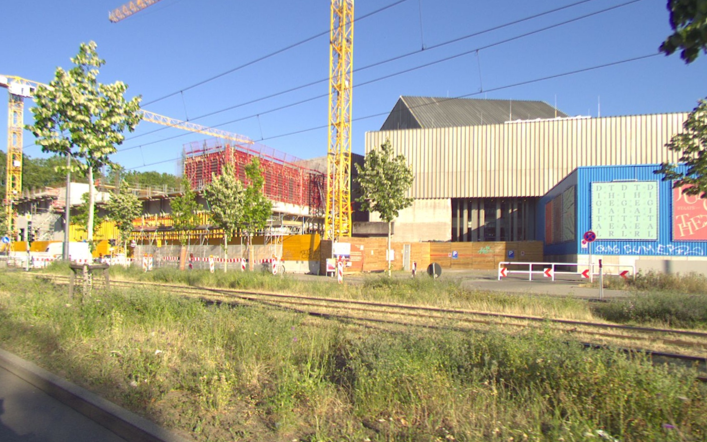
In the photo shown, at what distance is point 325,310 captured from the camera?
41.5 feet

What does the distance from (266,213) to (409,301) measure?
21722 mm

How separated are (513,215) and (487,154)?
8.12m

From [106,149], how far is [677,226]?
127 ft

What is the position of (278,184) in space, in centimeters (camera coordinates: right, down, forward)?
(-884, -412, 5355)

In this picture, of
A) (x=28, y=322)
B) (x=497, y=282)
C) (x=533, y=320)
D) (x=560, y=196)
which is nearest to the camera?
(x=28, y=322)

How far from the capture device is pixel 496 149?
57.7 meters

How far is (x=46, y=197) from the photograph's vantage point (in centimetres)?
6758

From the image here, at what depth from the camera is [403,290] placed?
16087 millimetres

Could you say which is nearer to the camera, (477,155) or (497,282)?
(497,282)

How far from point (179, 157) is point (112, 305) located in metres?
45.0

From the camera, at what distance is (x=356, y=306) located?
13.7 metres

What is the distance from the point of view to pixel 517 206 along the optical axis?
5898 centimetres

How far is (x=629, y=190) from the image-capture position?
3610 centimetres

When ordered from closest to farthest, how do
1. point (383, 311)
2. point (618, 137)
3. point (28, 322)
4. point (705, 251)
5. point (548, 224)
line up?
point (28, 322), point (383, 311), point (705, 251), point (548, 224), point (618, 137)

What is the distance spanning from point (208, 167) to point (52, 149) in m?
39.6

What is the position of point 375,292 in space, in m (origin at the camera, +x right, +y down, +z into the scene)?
(0.80, 2.55, 16.98)

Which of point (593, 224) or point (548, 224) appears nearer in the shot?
point (593, 224)

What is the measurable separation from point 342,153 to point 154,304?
4777 centimetres

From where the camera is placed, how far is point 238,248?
119 ft

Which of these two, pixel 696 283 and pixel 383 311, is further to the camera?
pixel 696 283

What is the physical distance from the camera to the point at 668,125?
176 feet

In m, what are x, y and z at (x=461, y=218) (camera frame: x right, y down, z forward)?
(15.27, -0.36, 66.94)
